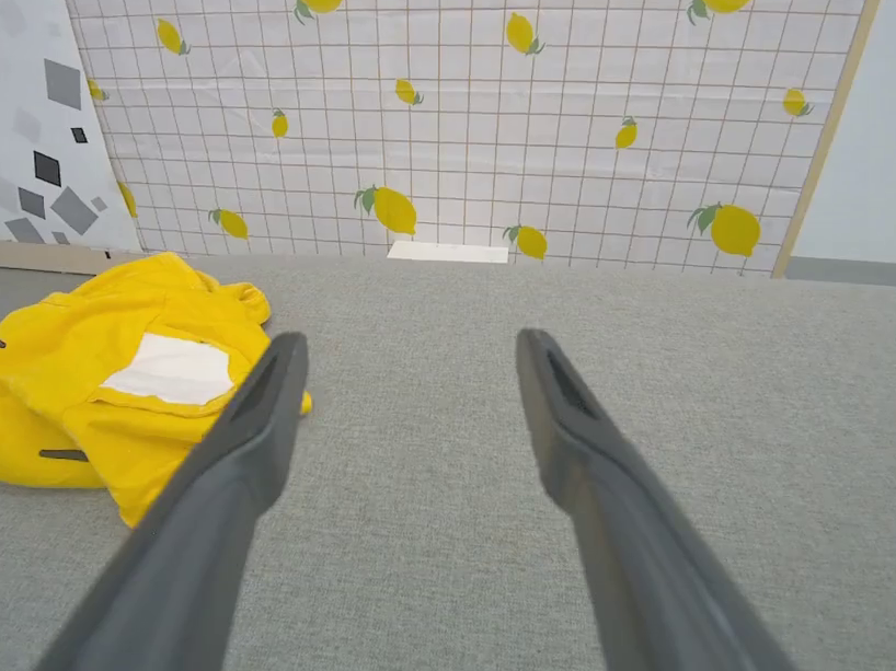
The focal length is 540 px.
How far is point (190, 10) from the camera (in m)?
0.888
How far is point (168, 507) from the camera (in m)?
0.067
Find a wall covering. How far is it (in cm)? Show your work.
Location: (552, 101)
Endpoints: (96, 105), (831, 105)
Span in the image = 831 - 96 = 735 px
Physical span ≈ 124.1 cm
Depth = focal length · physical span / span in the image = 540 · 124.1 / 735 = 91.2 cm
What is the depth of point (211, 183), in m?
1.058
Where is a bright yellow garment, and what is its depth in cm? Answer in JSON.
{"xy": [84, 396], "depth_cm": 25.9}
